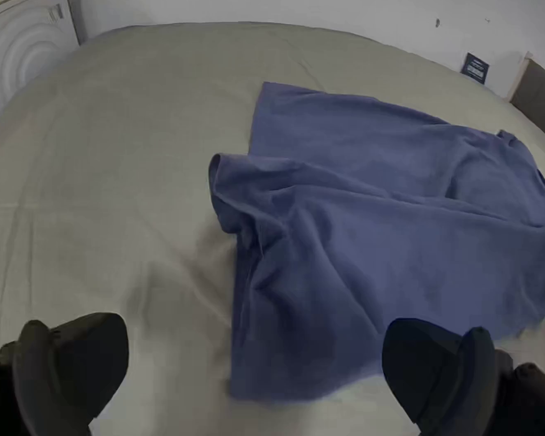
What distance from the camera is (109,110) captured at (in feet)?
0.816

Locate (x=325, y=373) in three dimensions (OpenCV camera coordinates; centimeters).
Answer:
(3.3, 9.3, 11.9)

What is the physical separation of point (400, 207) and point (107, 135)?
1.042ft

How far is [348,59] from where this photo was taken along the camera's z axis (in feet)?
1.437

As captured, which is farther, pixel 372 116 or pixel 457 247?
pixel 372 116

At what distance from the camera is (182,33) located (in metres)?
0.509

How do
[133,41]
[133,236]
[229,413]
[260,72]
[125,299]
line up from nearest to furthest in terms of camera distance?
[229,413]
[125,299]
[133,236]
[260,72]
[133,41]

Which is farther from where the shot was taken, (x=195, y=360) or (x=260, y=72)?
(x=260, y=72)

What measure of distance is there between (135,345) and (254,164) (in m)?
0.158

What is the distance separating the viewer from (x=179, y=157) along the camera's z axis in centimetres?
20.6

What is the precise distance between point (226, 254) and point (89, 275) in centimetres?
11.0

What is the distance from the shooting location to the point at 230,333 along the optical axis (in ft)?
0.438

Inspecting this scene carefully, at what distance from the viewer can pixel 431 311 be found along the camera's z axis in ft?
0.473

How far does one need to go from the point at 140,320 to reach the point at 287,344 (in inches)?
3.79

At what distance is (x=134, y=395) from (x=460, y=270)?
0.269 meters

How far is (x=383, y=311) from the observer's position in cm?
13.7

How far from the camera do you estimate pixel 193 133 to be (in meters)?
0.225

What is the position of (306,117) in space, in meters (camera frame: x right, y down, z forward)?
(0.040, -0.116, 0.251)

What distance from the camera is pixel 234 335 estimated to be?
0.131m

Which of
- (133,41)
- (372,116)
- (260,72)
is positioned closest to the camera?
(372,116)

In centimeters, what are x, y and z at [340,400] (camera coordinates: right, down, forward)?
(4.4, 11.3, 11.3)

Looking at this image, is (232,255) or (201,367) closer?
(201,367)

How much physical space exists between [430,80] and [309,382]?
732mm
